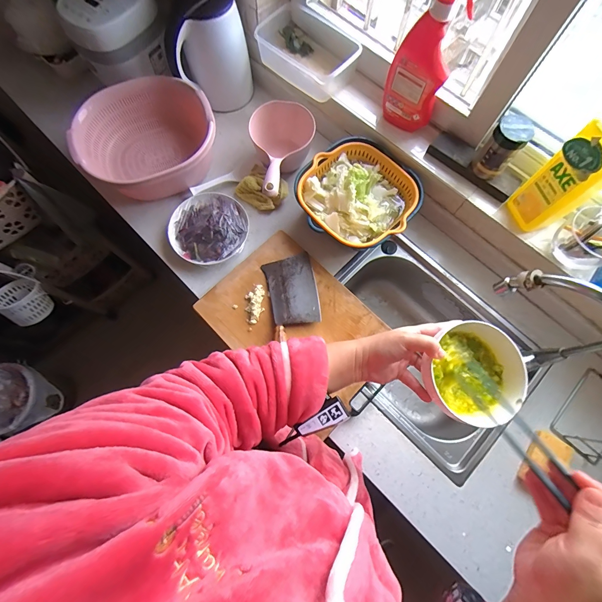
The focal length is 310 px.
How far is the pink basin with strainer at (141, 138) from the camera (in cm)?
69.5
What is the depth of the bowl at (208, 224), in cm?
72.3
